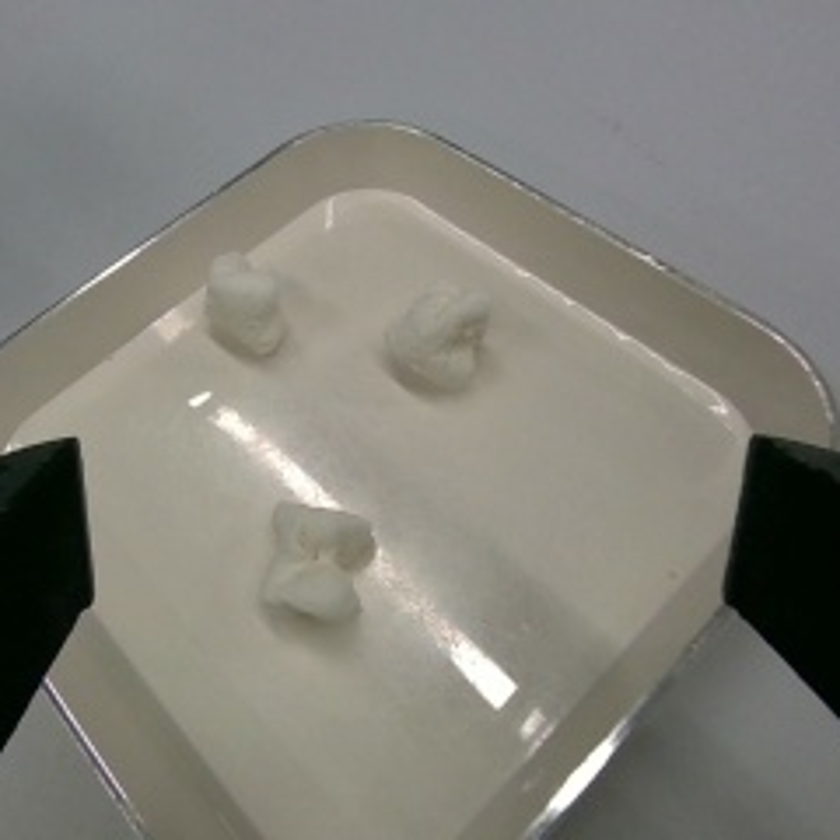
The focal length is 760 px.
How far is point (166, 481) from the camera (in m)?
0.173
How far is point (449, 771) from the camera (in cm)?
13.3
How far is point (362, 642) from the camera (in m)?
0.148
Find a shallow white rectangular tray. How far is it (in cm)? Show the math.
Position in the image: (425, 722)
Edge pixels: (74, 727), (697, 287)
Apparent size = sqrt((697 - 74)^2 + (727 - 287)^2) = 763 px
Physical size ≈ 15.0 cm
Depth = focal length * physical size / apparent size = 760 * 15.0 / 763 = 14.9 cm
